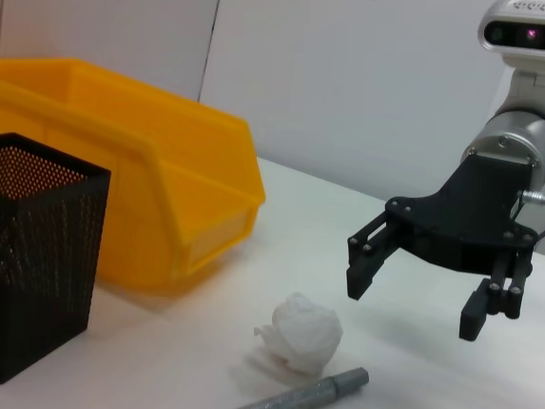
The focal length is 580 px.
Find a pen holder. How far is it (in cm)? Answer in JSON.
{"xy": [53, 194], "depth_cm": 29.2}
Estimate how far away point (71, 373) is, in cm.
33.5
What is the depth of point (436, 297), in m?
0.56
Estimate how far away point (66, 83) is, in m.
0.53
